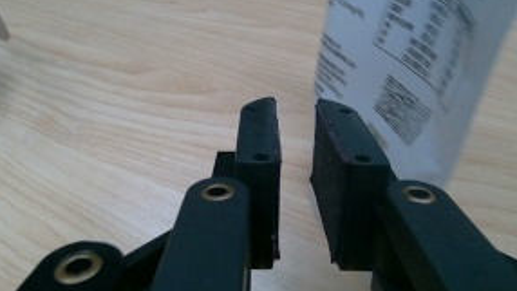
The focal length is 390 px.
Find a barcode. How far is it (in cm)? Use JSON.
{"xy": [400, 107], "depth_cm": 12.9}
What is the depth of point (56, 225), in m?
0.177
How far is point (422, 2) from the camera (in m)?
0.114
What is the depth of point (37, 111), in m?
0.236
